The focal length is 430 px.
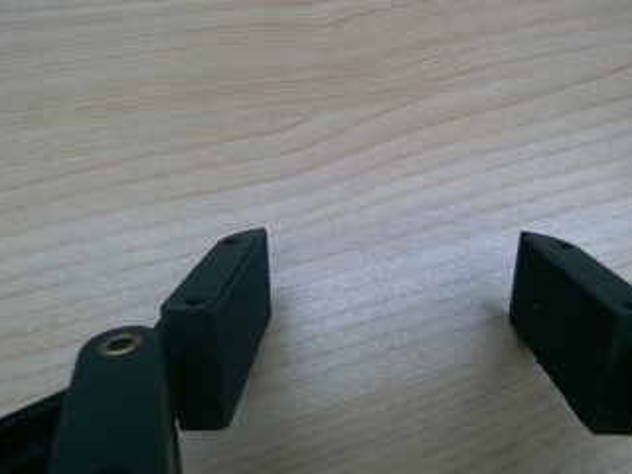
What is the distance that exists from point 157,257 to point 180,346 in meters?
0.058

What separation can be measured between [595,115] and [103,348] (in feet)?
0.512

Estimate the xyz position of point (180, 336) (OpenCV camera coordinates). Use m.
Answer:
(-0.020, 0.015, 0.066)

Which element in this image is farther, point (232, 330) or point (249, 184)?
point (249, 184)

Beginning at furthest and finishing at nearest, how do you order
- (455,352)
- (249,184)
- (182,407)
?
(249,184)
(455,352)
(182,407)

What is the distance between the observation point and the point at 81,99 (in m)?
0.150

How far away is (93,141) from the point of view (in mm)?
141

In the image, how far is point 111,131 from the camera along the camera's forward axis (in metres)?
0.142

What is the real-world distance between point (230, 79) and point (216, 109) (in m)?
0.015

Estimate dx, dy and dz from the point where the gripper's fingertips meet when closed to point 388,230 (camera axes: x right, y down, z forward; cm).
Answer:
(0.1, -0.8, 0.8)

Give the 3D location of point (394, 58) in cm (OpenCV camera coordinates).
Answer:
(2.9, -6.6, 15.5)

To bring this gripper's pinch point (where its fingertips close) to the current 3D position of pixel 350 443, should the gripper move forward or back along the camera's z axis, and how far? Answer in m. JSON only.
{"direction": "back", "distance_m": 0.018}

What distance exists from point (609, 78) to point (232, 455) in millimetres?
171

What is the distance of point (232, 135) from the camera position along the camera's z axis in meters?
0.139

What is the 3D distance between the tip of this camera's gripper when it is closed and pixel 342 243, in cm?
1.4

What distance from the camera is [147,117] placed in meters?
0.145

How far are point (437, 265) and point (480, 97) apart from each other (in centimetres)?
6.8

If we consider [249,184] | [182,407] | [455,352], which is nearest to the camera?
[182,407]

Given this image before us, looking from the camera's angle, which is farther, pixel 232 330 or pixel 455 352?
pixel 455 352

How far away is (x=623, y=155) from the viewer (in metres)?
0.128

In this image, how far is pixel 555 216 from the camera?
0.389 feet

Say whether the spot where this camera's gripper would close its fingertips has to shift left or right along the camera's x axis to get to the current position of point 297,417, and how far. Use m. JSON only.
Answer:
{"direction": "left", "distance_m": 0.024}

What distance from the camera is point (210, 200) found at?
0.127m

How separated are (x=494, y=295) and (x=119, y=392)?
8.8 centimetres

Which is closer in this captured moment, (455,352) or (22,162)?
(455,352)

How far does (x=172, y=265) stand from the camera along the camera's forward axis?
0.384 ft

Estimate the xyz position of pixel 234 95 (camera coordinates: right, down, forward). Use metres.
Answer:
(-0.028, -0.048, 0.148)
